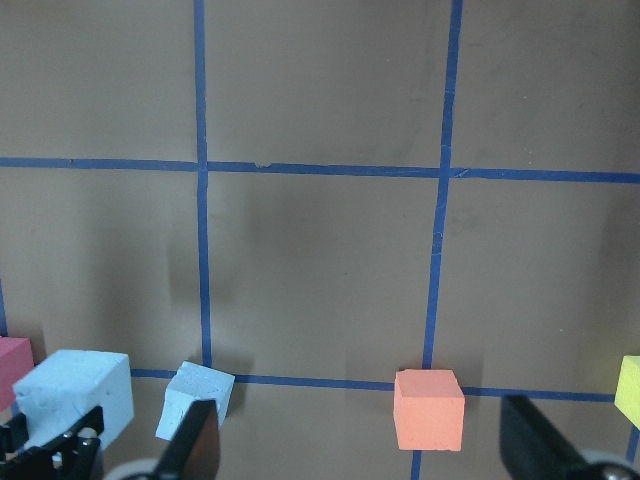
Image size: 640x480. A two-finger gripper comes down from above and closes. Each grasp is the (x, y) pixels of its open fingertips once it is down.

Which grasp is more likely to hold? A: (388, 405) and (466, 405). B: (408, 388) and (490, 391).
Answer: A

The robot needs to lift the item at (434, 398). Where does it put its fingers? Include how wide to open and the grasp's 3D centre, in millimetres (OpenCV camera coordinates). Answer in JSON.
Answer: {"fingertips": [[386, 405], [467, 407]], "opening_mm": 85, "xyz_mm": [111, 177, 494]}

